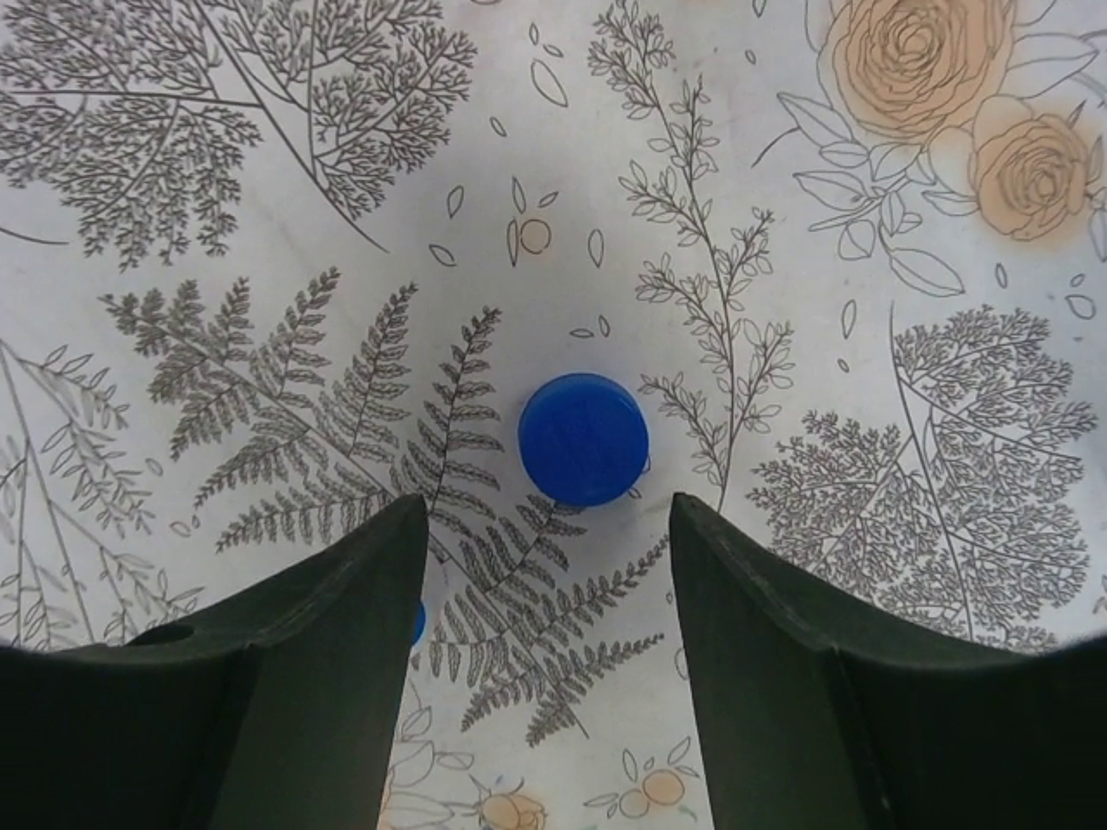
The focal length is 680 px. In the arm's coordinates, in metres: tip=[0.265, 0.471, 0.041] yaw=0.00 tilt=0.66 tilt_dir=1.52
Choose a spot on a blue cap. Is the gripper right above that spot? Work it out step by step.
Blue cap: at (582, 424)
Spot straight below the gripper: (547, 496)
Error right in the image ≈ 0.008 m
Error up in the image ≈ 0.018 m
Image right, in the arm's axes = (cos(yaw), sin(yaw)) = (cos(0.00), sin(0.00)) = (1.000, 0.000)
Image up, in the arm's axes = (-sin(yaw), cos(yaw)) = (0.000, 1.000)
Move = error right × image right + error up × image up = 0.008 × (1.000, 0.000) + 0.018 × (0.000, 1.000) = (0.008, 0.018) m
New position = tip + move = (0.265, 0.471) + (0.008, 0.018) = (0.273, 0.489) m
Length of the move = √(0.008² + 0.018²) = 0.01970 m
Lined up (within 0.02 m)? 0.01970 < 0.02, so yes
